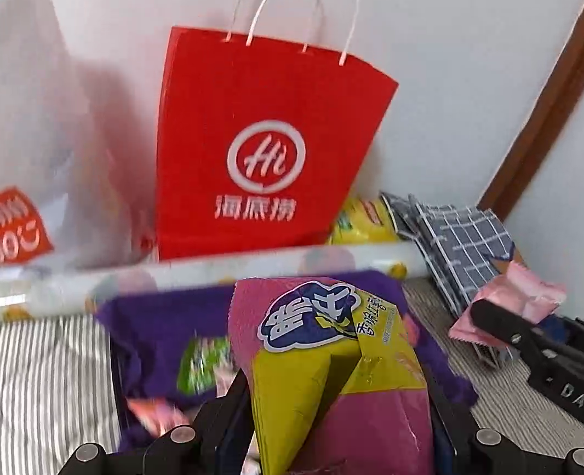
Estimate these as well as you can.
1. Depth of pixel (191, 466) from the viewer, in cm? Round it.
6 cm
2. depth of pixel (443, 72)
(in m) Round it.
0.46 m
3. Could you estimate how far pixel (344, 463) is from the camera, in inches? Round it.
3 in
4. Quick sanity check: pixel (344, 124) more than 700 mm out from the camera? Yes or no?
no
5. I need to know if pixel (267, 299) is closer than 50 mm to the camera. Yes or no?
no
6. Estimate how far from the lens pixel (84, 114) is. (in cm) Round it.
27 cm
